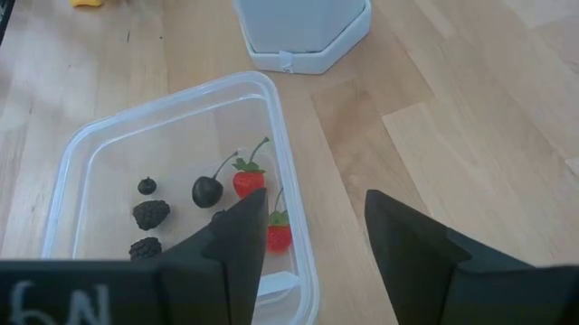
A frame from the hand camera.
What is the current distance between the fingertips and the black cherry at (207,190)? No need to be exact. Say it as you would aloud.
one hundred thirty-four millimetres
